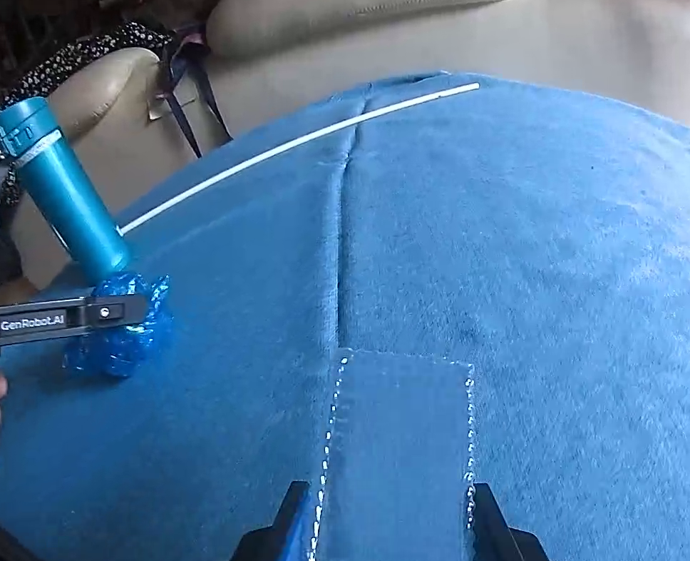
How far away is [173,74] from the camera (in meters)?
0.677

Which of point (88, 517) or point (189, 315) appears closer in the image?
point (88, 517)

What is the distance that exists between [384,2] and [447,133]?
0.931 ft

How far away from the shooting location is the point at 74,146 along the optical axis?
0.772m

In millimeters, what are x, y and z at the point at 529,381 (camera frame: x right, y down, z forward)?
(91, 47, 198)

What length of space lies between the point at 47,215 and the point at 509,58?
658mm

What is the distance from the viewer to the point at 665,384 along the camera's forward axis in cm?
17.2

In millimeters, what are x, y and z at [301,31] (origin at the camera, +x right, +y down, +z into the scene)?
(-75, -399, 613)

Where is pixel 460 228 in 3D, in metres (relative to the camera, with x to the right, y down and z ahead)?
(0.083, -0.040, 0.312)

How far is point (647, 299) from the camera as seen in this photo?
21.6 centimetres

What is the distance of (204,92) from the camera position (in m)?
0.706

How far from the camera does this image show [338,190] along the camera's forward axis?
41.0 centimetres

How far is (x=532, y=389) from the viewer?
0.636 feet

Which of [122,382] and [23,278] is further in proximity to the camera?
[23,278]

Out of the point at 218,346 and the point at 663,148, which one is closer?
the point at 218,346

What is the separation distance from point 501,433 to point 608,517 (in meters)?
0.063

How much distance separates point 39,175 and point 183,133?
0.427 meters

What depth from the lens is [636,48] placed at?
20.31 inches

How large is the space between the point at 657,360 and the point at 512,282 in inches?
3.91

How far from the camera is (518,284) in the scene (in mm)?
252

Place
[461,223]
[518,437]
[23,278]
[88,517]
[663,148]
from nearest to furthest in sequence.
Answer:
1. [518,437]
2. [88,517]
3. [461,223]
4. [663,148]
5. [23,278]

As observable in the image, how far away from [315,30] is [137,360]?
0.570 metres

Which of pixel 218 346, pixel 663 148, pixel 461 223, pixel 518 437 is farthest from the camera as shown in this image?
pixel 663 148
